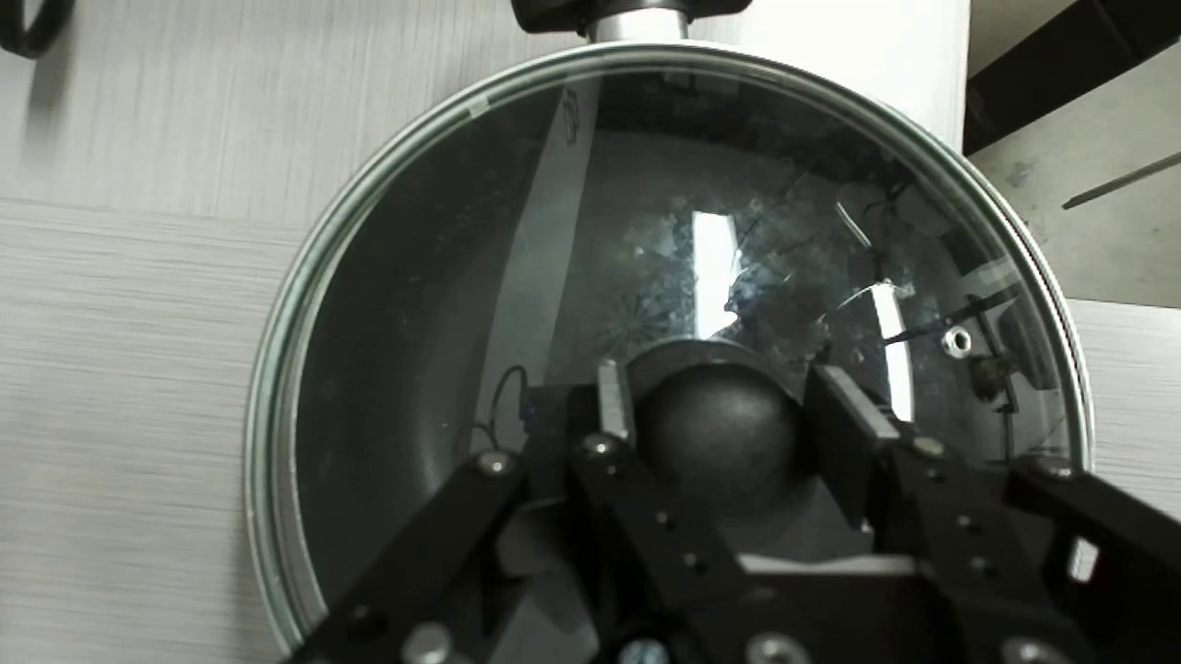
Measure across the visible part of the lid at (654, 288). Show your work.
Real span ≈ 21.5 cm
Opposite edges: (284, 357), (1012, 222)
Apparent span = √((1012 - 284)² + (357 - 222)²) = 740 px
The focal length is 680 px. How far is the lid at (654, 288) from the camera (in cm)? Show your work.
Distance = focal length × real span / apparent span = 680 × 21.5 / 740 = 19.8 cm
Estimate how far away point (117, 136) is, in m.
0.32
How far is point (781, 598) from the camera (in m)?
0.08
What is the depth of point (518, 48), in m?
0.32
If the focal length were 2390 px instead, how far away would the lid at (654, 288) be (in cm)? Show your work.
Distance = focal length × real span / apparent span = 2390 × 21.5 / 740 = 69.4 cm
